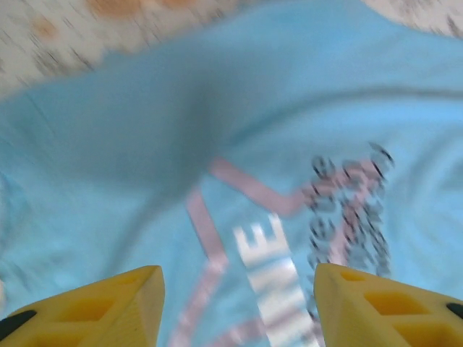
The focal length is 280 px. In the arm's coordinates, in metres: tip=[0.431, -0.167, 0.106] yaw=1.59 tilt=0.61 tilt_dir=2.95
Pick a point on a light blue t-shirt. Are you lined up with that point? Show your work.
Light blue t-shirt: pixel (283, 139)
Going straight down, the gripper lands at: (218, 247)
Error right in the image: about 0.045 m
Error up in the image: about 0.071 m
Image right, in the arm's axes = (cos(yaw), sin(yaw)) = (cos(1.59), sin(1.59)) = (-0.019, 1.000)
Image up, in the arm's axes = (-sin(yaw), cos(yaw)) = (-1.000, -0.019)
Move = error right * image right + error up * image up = 0.045 * (-0.019, 1.000) + 0.071 * (-1.000, -0.019) = (-0.072, 0.044) m
Target = tip + move = (0.431, -0.167) + (-0.072, 0.044) = (0.359, -0.123) m
Length of the move = sqrt((-0.072)^2 + 0.044^2) = 0.084 m
Lined up (within 0.02 m)? 0.084 >= 0.02, so no
